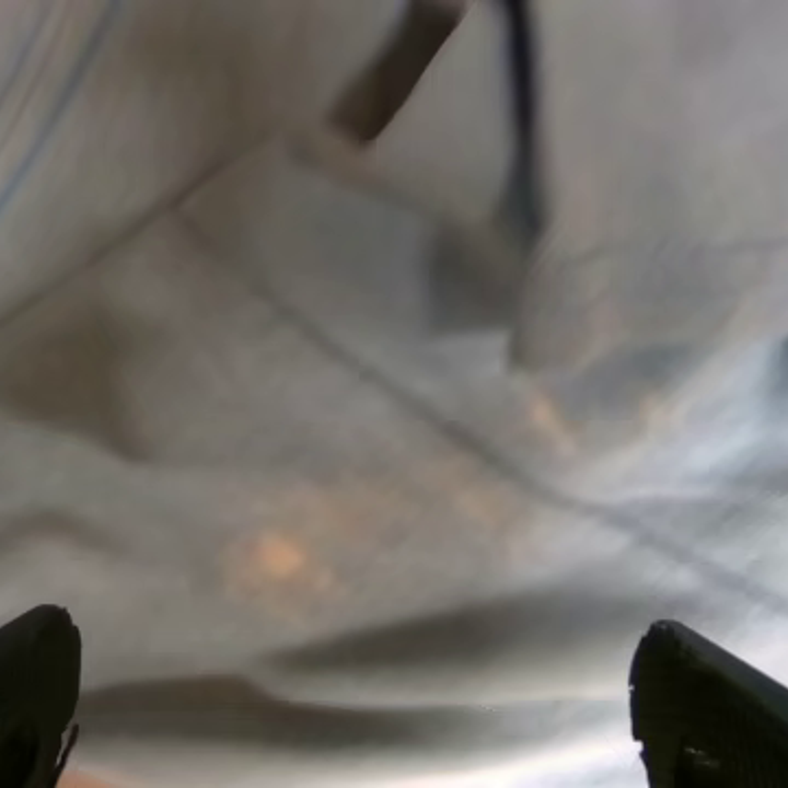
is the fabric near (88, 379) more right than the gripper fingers No
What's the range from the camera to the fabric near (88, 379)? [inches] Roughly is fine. Around 5 inches
